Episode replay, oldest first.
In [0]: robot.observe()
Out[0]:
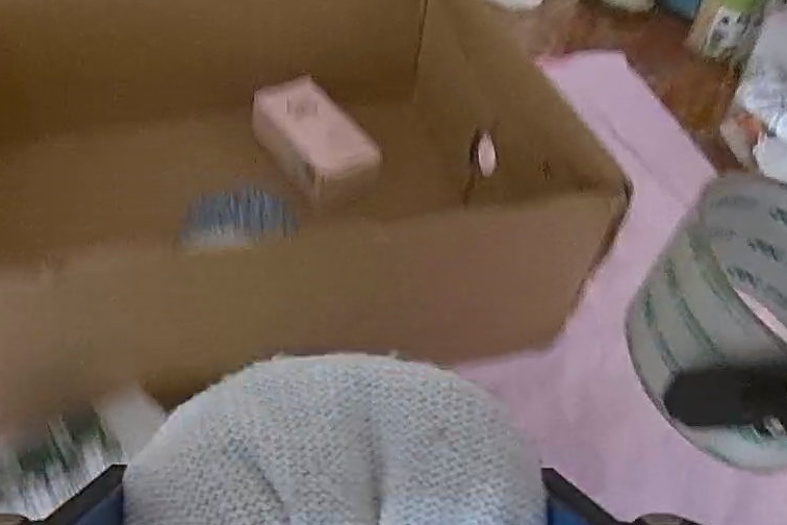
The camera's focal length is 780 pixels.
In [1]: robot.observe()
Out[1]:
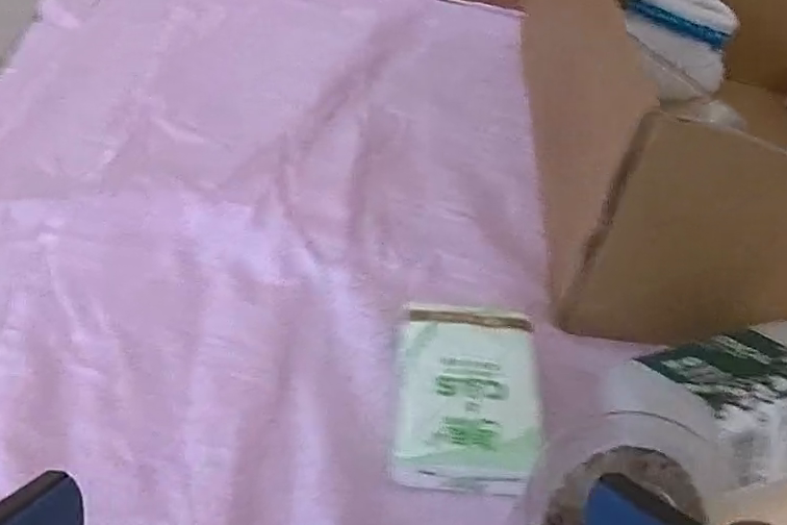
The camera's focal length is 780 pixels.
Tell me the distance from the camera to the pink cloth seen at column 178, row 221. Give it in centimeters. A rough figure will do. Approximately 30 cm.
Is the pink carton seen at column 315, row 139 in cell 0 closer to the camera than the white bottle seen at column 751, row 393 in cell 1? No.
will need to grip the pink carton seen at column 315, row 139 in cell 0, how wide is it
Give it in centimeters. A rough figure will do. Approximately 5 cm.
